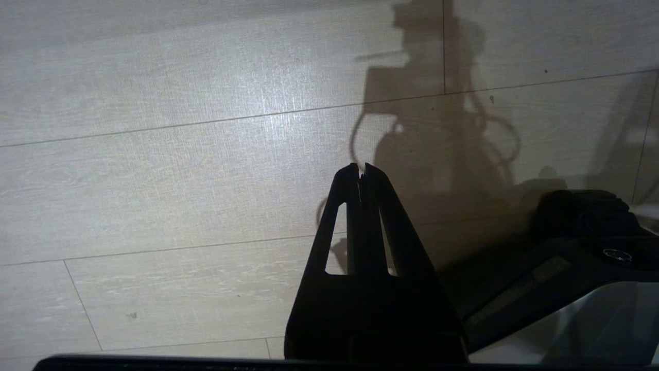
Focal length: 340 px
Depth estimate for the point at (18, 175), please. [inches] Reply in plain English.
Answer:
The range from the camera to the point at (18, 175) is 19.9 inches.
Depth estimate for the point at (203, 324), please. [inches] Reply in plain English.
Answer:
The range from the camera to the point at (203, 324) is 23.3 inches.
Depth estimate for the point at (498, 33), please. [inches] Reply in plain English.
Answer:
The range from the camera to the point at (498, 33) is 17.1 inches.
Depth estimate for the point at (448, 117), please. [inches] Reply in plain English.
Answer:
The range from the camera to the point at (448, 117) is 18.6 inches.
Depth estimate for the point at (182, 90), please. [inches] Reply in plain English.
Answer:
The range from the camera to the point at (182, 90) is 18.1 inches.
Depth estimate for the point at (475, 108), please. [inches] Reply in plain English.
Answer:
The range from the camera to the point at (475, 108) is 18.4 inches.
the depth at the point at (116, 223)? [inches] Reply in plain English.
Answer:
By my estimate, the point at (116, 223) is 20.9 inches from the camera.
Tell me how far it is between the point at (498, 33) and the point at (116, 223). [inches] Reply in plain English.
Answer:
The estimated distance from the point at (116, 223) to the point at (498, 33) is 24.6 inches.
